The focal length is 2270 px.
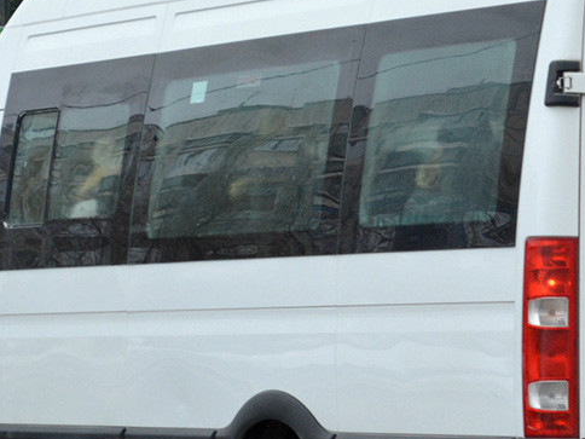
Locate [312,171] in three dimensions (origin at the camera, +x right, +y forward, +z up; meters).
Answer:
(0.07, 8.37, 0.18)

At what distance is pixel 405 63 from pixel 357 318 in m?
0.92

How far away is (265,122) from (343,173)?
0.60 metres

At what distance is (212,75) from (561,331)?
2328 mm

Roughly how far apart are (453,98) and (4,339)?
3020 millimetres

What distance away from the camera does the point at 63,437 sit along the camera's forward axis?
9.56m

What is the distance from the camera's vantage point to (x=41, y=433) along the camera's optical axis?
969 cm

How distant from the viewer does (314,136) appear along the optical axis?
8.40 meters

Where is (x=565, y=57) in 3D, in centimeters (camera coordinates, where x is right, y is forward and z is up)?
(89, 734, 53)

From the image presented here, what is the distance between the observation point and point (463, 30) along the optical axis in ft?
25.6

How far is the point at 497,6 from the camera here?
25.2ft

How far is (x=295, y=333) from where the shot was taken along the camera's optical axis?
8.27 m

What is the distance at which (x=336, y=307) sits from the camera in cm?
808

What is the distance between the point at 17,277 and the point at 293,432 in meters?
1.98

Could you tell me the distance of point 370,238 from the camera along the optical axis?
7996mm

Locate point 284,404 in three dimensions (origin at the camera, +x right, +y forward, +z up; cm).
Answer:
(-3, 828, -67)

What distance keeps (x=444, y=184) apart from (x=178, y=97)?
178 centimetres

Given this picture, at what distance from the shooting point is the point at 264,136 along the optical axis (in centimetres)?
867
